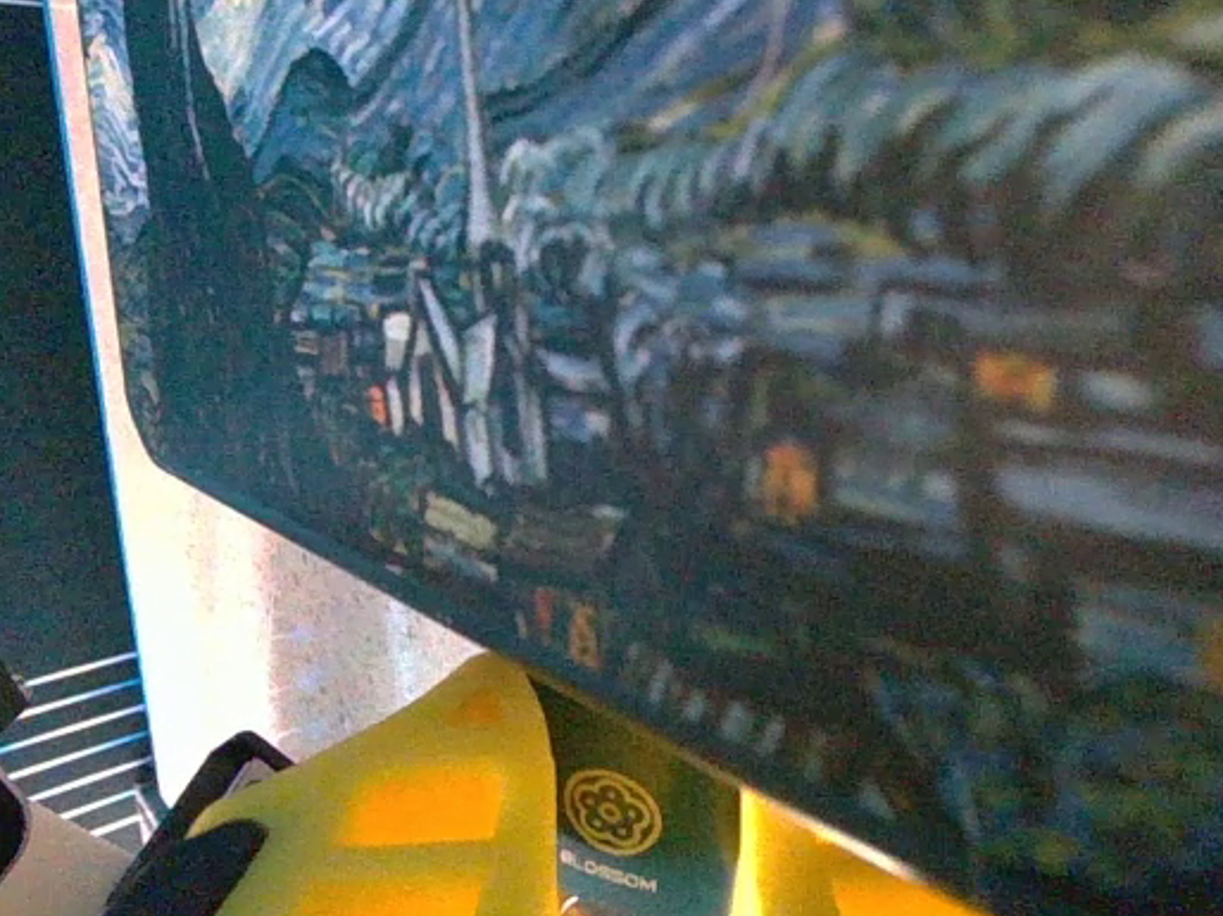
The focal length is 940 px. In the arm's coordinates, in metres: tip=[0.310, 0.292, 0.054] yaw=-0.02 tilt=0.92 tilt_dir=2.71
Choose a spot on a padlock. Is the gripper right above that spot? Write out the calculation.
Padlock: pixel (636, 838)
Where the gripper would land: (921, 601)
Error right in the picture ~ 0.008 m (measured parallel to the ground, though from here the point appears left of the landing spot)
Error up in the picture ~ -0.005 m
Picture right, in the arm's axes = (cos(yaw), sin(yaw)) = (cos(-0.02), sin(-0.02)) = (1.000, -0.020)
Picture up, in the arm's axes = (-sin(yaw), cos(yaw)) = (0.020, 1.000)
Move = error right * picture right + error up * picture up = 0.008 * (1.000, -0.020) + (-0.005) * (0.020, 1.000) = (0.008, -0.005) m
New position = tip + move = (0.310, 0.292) + (0.008, -0.005) = (0.318, 0.287) m
Length of the move = sqrt(0.008**2 + (-0.005)**2) = 0.009 m
Lined up (within 0.02 m)? 0.009 < 0.02, so yes
